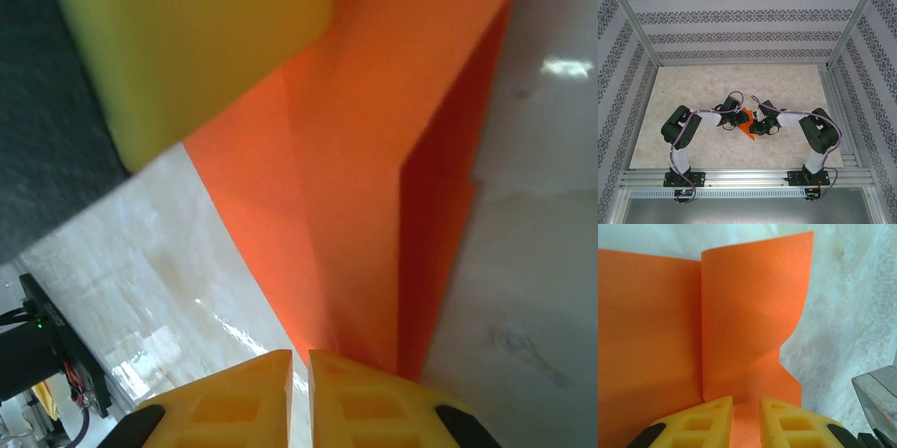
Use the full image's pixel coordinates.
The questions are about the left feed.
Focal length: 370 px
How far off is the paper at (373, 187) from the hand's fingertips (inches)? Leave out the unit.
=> 2.0
